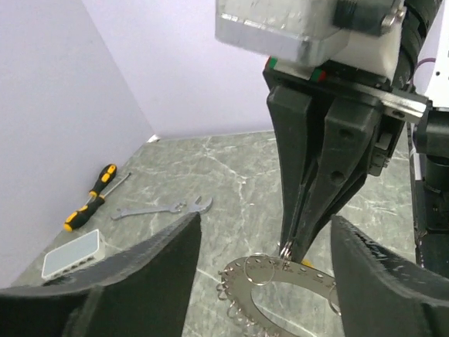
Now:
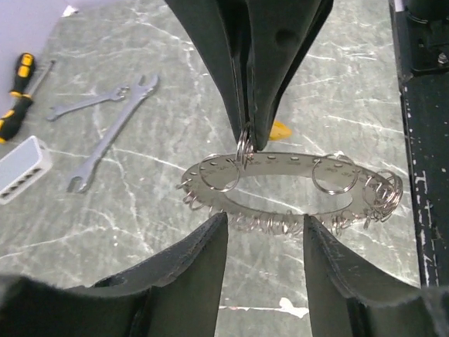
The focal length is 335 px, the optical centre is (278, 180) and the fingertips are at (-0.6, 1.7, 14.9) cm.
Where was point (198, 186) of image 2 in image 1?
[236, 277]
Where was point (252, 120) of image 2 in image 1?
[298, 234]
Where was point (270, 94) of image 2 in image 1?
[316, 215]
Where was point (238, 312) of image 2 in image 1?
out of view
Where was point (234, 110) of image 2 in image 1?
[287, 224]
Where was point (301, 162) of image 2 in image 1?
[323, 281]
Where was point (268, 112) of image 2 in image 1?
[311, 229]
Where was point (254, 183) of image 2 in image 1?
[278, 304]
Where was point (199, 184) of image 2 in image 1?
[238, 275]
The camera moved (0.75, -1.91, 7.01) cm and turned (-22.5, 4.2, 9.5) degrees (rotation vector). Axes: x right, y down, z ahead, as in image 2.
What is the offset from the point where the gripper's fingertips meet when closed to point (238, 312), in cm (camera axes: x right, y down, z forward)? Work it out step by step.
Match in image 1: out of view, so can't triangulate
Depth ≈ 34.4 cm
Right of the camera = (x - centre x) · depth / focal length = (238 - 278) · 34.4 / 335 = -4.1 cm
Down from the camera = (y - centre y) · depth / focal length = (312 - 180) · 34.4 / 335 = 13.6 cm
Offset = (right, down, depth) - fingertips = (-4.1, 13.6, 34.4) - (-0.6, 1.7, 14.9) = (-3.5, 11.9, 19.5) cm
Between the fingers? no
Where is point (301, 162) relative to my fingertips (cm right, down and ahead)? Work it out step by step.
Match in image 1: (323, 281)
Lens distortion: small
With the camera's turn undone = (323, 281) rotated by (22.5, -4.2, -9.5) degrees = (302, 140)
Disparity in y = 140 - 162 = -22 px
Pixels from centre = 140 - 180 = -40 px
Depth = (focal length · move down - pixels from centre · move ahead) / disparity = (335 · (-1.91) - (-40) · 7.01) / (-22) = (-639.85 - (-280.4)) / (-22) = -359.45 / (-22) = 16.3 cm
Right of the camera = (x - centre x) · depth / focal length = (301 - 278) · 16.3 / 335 = 1.1 cm
Down from the camera = (y - centre y) · depth / focal length = (162 - 180) · 16.3 / 335 = -0.9 cm
Offset = (right, down, depth) - fingertips = (1.1, -0.9, 16.3) - (-0.6, 1.7, 14.9) = (1.7, -2.6, 1.4) cm
Between the fingers? no
